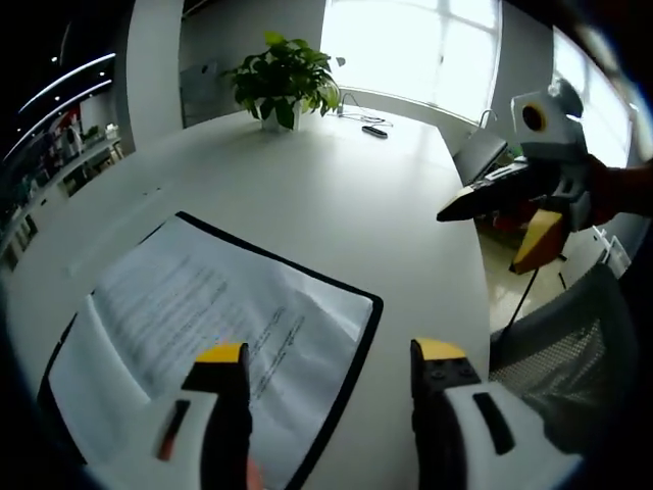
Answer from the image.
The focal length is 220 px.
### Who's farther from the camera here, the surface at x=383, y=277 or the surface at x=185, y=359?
the surface at x=383, y=277

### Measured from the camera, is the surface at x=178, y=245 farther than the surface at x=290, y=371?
yes

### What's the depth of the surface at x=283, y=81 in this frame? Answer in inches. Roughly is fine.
19 inches

